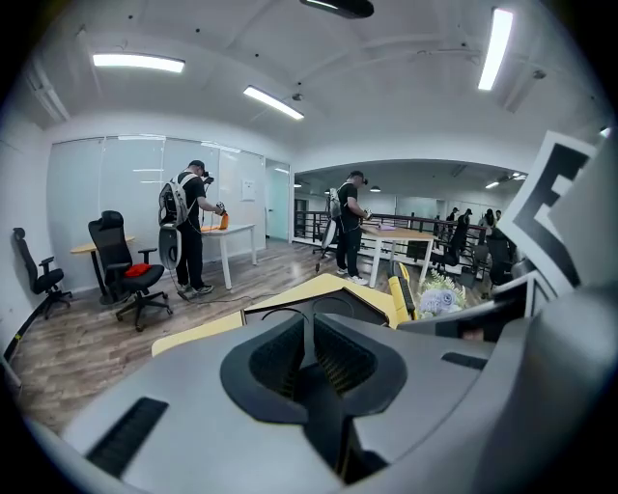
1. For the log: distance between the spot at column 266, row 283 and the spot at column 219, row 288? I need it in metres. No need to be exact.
approximately 0.6 meters
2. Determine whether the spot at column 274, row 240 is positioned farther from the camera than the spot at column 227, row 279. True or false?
true
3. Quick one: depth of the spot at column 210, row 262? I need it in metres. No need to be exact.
approximately 2.4 meters
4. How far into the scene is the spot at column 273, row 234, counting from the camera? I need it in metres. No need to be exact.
approximately 4.6 meters
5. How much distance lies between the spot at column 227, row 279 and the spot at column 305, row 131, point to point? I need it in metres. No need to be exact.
approximately 4.0 meters
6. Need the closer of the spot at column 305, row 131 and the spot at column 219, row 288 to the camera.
the spot at column 219, row 288
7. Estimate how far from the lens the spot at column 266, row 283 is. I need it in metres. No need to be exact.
approximately 1.9 meters
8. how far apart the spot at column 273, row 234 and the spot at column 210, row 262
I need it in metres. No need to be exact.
approximately 2.4 meters
